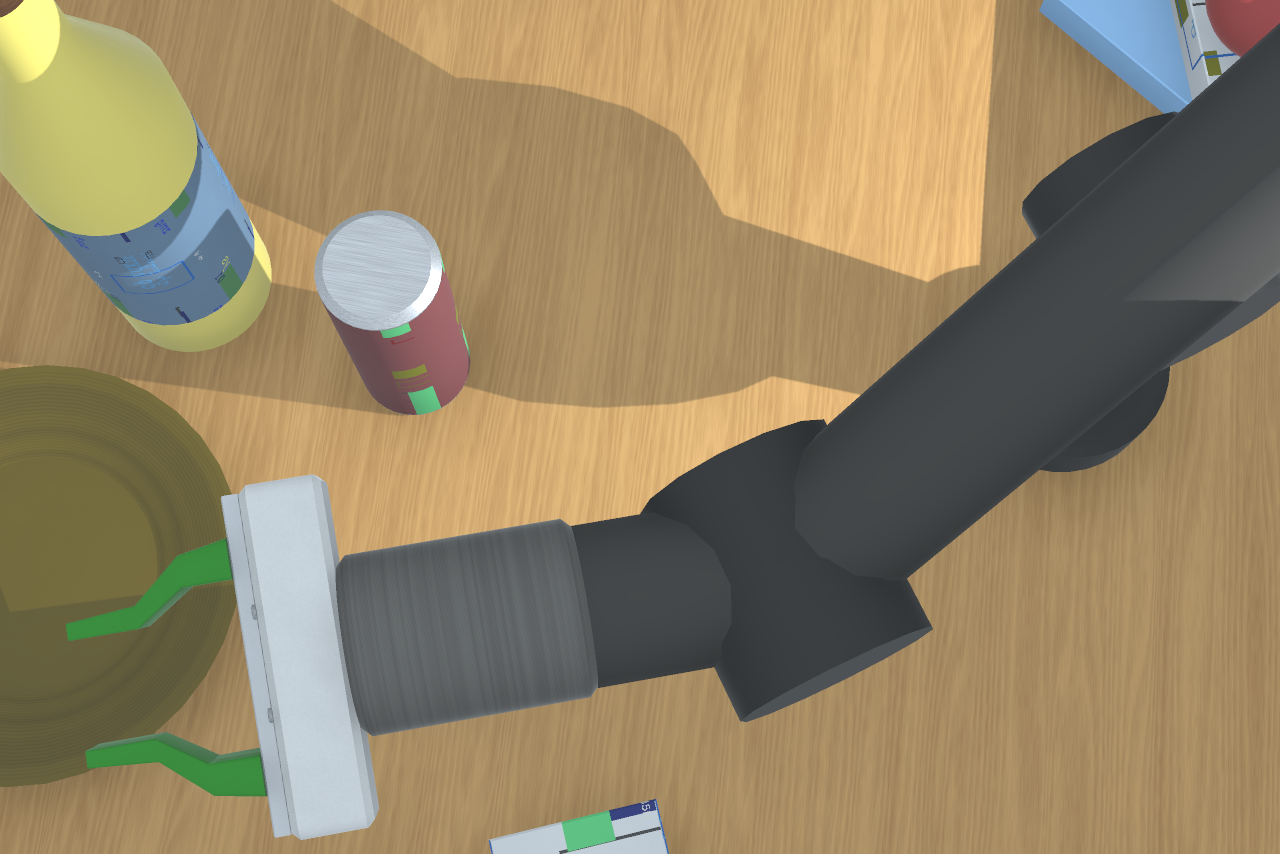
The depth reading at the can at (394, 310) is 713 mm.
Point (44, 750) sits 783 mm from the camera.
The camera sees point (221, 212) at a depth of 759 mm.
